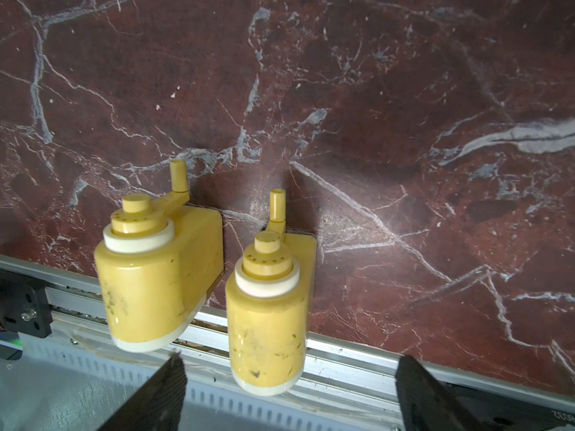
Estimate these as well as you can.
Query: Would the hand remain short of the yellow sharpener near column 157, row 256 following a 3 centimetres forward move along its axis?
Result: yes
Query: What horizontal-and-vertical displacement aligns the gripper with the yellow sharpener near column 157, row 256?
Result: left by 7.2 centimetres / up by 1.1 centimetres
